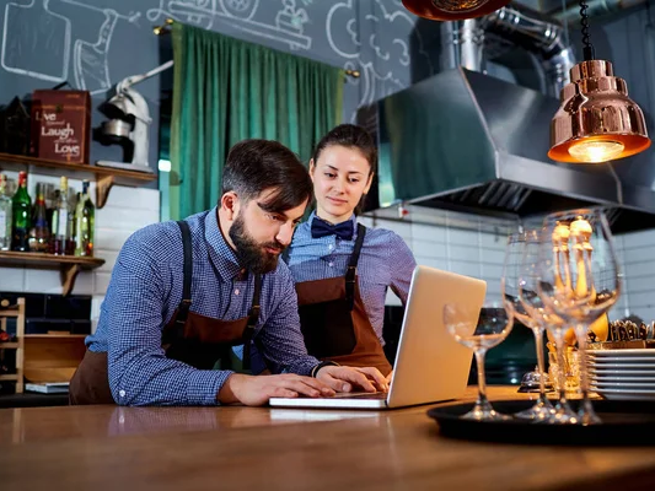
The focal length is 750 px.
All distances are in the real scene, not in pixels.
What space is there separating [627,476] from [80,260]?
2.75m

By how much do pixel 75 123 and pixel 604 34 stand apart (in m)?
3.98

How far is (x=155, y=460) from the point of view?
71 centimetres

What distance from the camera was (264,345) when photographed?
200 centimetres

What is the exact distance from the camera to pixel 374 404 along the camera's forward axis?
51.4 inches

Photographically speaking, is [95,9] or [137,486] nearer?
[137,486]

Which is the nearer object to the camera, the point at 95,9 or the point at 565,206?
the point at 95,9

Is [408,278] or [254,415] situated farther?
[408,278]

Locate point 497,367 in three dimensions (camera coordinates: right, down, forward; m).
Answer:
(0.85, 0.61, 3.77)

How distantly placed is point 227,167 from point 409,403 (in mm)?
861

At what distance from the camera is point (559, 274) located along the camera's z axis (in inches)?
36.5

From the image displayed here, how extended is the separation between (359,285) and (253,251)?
0.76 metres

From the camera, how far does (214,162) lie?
356cm

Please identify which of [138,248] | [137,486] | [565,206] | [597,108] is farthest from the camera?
[565,206]

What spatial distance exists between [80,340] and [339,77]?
2017 millimetres

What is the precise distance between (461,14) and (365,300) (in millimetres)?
1048

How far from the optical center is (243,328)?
1.87 m

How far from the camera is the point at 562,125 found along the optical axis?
2.12 metres

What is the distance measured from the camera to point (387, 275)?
262cm

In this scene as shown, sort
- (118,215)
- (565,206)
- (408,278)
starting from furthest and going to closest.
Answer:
(565,206)
(118,215)
(408,278)

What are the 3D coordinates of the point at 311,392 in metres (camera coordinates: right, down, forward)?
(-0.03, 0.28, 1.42)

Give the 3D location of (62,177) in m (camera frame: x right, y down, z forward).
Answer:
(-1.12, -0.29, 3.13)

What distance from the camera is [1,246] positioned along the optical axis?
2933mm
